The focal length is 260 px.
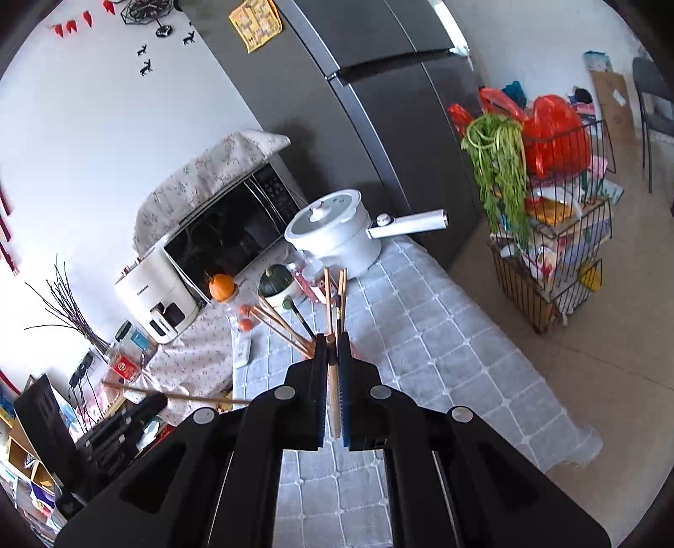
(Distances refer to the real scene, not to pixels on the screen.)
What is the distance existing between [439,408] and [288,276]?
544 mm

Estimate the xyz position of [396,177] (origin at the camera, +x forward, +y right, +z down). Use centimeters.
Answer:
(70.5, 18.6, -29.6)

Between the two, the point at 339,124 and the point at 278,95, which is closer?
the point at 339,124

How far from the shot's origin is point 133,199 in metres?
0.816

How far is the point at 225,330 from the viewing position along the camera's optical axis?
889mm

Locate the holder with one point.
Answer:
(312, 348)

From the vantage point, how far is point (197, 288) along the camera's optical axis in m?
0.781

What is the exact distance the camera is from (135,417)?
0.157 meters

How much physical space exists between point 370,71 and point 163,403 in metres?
0.862

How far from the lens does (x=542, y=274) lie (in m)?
0.446

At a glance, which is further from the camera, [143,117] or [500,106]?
[143,117]

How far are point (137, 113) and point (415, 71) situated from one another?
1.118 metres

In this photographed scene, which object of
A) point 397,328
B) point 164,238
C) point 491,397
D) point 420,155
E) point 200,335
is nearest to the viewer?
point 491,397

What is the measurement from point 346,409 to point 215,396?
0.985 metres

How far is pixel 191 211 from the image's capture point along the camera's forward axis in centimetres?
68.0

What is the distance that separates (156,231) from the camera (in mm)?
613

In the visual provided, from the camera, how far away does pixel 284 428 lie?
6.9 centimetres

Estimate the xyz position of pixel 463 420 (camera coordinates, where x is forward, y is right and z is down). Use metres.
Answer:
(0.063, 0.040, 0.043)
